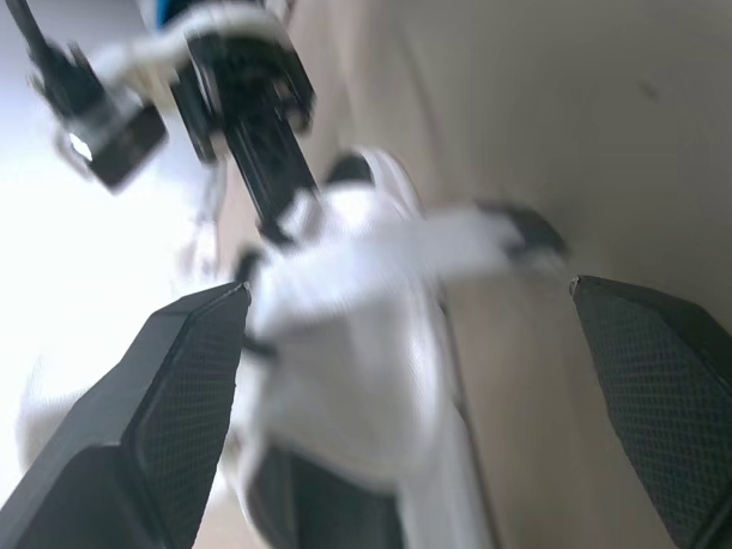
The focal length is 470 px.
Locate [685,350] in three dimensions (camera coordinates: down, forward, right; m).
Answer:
(0.011, 0.066, 0.045)

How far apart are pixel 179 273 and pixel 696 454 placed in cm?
74.1

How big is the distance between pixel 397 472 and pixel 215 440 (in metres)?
0.056

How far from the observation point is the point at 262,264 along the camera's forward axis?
111mm

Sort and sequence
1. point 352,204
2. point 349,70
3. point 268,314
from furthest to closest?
point 349,70 > point 352,204 > point 268,314

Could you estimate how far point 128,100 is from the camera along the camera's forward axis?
0.193 m

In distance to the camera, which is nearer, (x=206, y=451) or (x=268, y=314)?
(x=206, y=451)

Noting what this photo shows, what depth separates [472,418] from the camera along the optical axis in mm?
119

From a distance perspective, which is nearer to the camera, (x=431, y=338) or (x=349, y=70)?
(x=431, y=338)

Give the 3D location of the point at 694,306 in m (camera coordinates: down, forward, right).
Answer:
(0.005, 0.074, 0.053)

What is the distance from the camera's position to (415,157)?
0.167 metres

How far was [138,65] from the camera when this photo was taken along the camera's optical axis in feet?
0.625

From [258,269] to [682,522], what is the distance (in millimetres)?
92

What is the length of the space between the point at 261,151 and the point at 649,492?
0.180 metres

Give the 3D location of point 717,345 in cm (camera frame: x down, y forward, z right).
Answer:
(1.0, 6.5, 5.0)

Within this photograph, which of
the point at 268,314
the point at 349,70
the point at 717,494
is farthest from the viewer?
the point at 349,70

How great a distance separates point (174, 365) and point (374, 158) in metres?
0.140

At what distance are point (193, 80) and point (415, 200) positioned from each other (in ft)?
0.346

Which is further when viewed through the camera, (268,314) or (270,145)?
(270,145)

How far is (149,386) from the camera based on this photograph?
6.2 cm

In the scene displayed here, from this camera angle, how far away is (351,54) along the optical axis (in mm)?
249

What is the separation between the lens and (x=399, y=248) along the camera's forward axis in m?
0.107

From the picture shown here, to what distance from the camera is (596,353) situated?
0.287 feet
